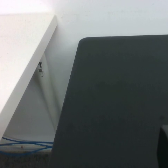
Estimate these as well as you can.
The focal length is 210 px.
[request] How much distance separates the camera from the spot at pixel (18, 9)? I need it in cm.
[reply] I'd say 60.6 centimetres.
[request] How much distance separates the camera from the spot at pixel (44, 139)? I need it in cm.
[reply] I'd say 96.1 centimetres.
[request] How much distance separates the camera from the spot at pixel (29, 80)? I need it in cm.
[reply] I'd say 43.6 centimetres.
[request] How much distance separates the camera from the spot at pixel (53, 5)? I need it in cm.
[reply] I'd say 58.3 centimetres.
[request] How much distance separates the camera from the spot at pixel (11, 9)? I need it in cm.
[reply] I'd say 61.1 centimetres.
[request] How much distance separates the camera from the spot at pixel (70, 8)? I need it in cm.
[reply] I'd say 58.1 centimetres.
